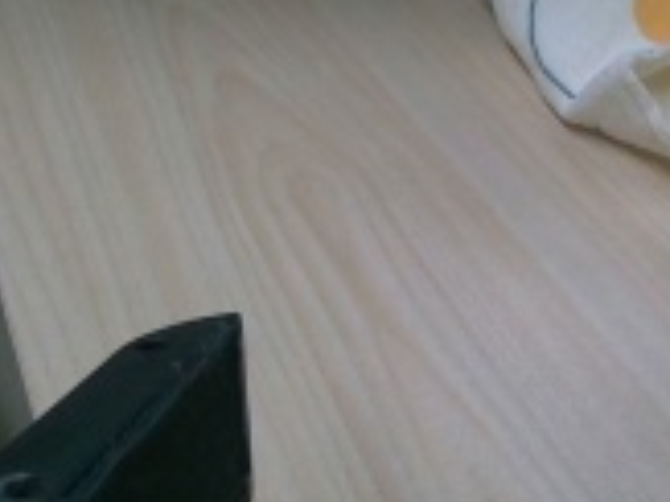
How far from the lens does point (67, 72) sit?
0.878 feet

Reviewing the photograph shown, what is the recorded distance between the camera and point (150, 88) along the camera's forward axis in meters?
0.259

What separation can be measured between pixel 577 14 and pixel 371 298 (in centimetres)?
9.9

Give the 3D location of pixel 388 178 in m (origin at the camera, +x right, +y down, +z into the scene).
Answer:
(0.014, -0.018, 0.223)

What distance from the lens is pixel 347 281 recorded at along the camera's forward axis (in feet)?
0.654

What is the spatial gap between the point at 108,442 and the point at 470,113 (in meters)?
0.177

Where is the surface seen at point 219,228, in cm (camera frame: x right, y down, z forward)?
(-2.5, -0.5, 21.6)

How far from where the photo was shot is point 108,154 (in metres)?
0.240

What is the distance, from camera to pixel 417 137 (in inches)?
9.17

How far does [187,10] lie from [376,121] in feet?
0.270

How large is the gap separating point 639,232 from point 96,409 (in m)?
0.148

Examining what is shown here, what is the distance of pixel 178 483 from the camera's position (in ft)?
0.280

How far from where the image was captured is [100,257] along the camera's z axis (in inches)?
8.40

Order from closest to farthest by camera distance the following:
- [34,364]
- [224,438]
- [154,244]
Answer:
[224,438], [34,364], [154,244]

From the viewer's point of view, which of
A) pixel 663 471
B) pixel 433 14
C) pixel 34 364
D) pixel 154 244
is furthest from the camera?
pixel 433 14

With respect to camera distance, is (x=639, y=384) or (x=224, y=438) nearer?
(x=224, y=438)

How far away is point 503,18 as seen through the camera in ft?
0.837

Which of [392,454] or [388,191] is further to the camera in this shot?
[388,191]

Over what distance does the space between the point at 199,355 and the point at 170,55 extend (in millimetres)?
190

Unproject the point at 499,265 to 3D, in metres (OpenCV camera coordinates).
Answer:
(0.037, 0.003, 0.197)

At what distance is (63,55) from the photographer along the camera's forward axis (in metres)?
0.274

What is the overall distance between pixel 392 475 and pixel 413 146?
0.096 metres

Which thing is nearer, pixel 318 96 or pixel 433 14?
pixel 318 96
